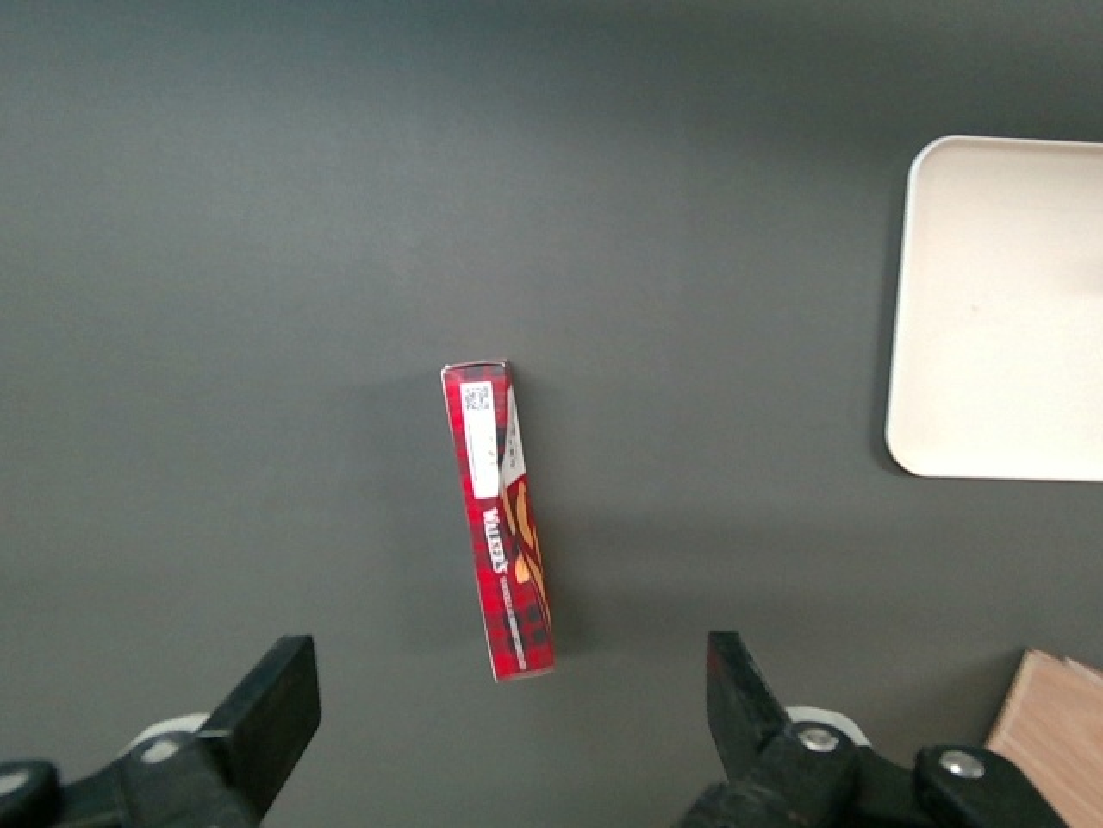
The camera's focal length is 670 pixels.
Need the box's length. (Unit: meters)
Around 0.234 m, longest side.
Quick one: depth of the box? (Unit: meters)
Roughly 0.467 m.
